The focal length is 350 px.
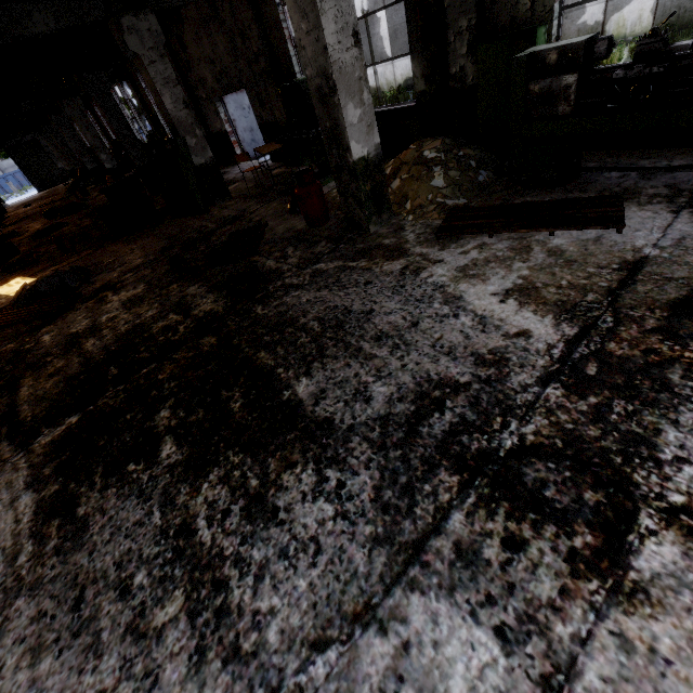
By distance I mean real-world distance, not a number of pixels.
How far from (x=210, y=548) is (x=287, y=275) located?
3627 millimetres

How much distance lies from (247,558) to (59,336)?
217 inches

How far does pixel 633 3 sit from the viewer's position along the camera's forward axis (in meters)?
10.7

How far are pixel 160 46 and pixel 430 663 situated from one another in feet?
35.9

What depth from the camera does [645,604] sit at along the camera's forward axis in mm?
1542

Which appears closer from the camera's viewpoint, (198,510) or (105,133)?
(198,510)

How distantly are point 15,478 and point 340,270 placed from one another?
161 inches

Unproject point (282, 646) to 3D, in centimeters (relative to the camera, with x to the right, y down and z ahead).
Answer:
(-33, 154, 178)

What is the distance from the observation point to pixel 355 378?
309 centimetres

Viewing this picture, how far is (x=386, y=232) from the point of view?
5246 mm

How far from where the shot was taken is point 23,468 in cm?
338

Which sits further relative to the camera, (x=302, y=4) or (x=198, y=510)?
(x=302, y=4)

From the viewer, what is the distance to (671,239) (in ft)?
11.0

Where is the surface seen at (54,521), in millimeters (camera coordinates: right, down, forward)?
(-2346, 1406, 2785)

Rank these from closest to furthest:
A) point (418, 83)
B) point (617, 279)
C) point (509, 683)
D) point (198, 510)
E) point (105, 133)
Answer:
1. point (509, 683)
2. point (198, 510)
3. point (617, 279)
4. point (418, 83)
5. point (105, 133)

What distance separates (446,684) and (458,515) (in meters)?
0.74

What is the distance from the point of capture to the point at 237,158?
8.77 metres

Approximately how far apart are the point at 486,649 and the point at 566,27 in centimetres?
1778

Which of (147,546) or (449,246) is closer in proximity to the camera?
(147,546)

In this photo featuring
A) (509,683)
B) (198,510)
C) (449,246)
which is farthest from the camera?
(449,246)

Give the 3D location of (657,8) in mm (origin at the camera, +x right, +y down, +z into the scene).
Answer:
(9363, -10178, 10422)

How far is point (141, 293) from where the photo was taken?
238 inches

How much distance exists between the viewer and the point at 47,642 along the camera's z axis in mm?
2102
